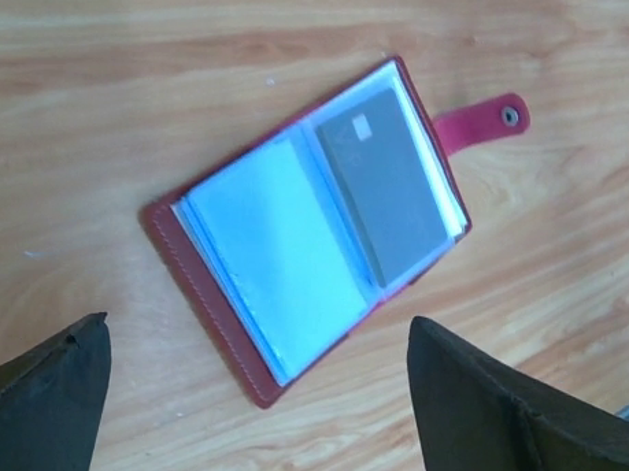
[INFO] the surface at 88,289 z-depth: 22.3 centimetres.
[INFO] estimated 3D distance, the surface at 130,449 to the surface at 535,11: 33.2 centimetres.
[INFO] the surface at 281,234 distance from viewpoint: 26.0 centimetres.
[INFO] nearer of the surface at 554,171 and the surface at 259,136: The surface at 259,136.
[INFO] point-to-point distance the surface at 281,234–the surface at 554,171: 20.8 centimetres.
